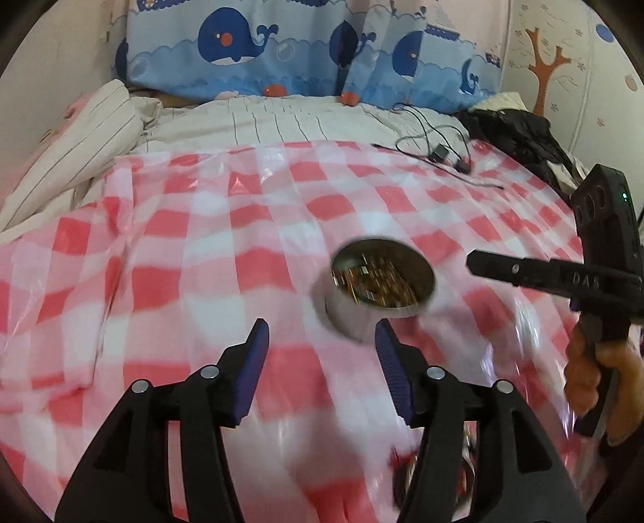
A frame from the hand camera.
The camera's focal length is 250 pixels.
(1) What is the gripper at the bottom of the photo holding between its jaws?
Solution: Nothing, its jaws are empty
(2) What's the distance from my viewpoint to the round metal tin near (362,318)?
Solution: 18.9 cm
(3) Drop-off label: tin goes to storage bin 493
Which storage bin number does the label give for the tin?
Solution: The label says the tin goes to storage bin 493.
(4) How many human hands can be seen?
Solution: One
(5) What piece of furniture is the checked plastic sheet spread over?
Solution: Bed
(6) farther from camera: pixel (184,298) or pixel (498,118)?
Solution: pixel (498,118)
